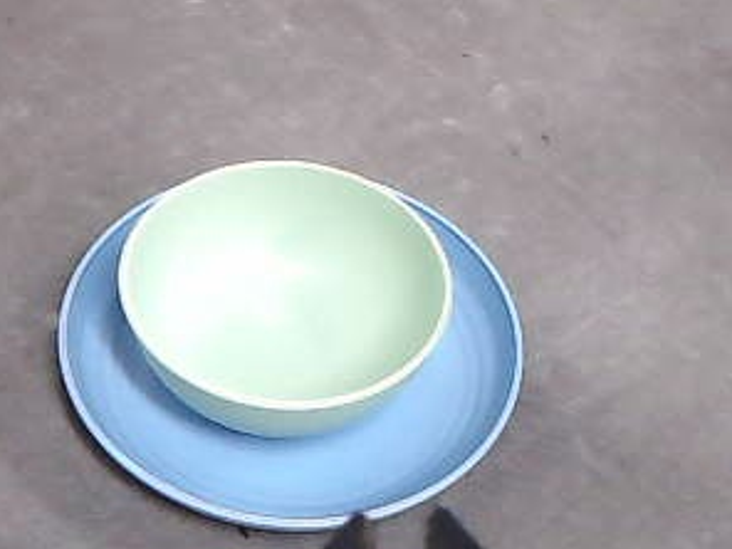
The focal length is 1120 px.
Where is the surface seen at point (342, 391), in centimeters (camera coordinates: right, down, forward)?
(-1.0, 5.1, 48.2)

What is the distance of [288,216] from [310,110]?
0.118 metres

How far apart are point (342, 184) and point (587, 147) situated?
178 millimetres

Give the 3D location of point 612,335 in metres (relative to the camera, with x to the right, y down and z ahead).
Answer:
(0.119, 0.029, 0.538)

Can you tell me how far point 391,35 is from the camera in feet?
2.232

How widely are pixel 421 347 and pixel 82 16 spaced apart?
0.321 meters

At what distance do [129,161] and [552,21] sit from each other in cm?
29.2

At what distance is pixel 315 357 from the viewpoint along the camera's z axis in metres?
0.502

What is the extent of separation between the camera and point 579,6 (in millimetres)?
726

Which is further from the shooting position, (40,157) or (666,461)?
(40,157)

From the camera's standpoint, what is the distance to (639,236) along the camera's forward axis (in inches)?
23.03

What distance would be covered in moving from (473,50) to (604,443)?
28.4cm

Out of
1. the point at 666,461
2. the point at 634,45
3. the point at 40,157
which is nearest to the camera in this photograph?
the point at 666,461

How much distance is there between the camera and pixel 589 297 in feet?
1.812

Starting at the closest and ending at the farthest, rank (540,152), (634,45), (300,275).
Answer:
(300,275) < (540,152) < (634,45)

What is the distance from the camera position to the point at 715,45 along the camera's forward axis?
71.4 cm

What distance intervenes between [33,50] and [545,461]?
0.364 meters

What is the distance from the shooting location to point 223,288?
0.524m

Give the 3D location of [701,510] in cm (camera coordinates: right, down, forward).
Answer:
(14.4, 10.1, 47.7)

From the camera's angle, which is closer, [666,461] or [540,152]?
[666,461]

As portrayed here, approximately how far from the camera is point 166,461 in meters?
0.458

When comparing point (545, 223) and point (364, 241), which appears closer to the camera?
point (364, 241)

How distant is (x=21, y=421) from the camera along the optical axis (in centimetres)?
47.1
